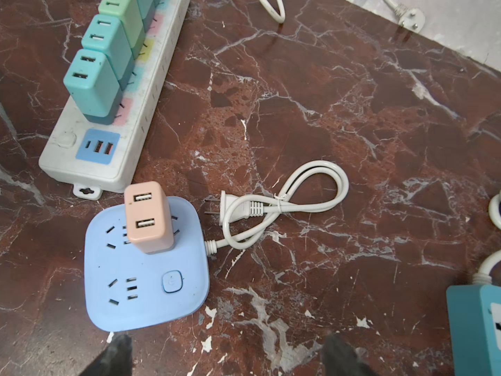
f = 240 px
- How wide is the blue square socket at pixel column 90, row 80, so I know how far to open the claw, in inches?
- 1.7 inches
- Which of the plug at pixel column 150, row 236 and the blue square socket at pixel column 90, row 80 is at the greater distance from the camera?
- the blue square socket
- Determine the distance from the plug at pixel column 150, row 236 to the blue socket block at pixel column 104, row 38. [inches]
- 7.0 inches
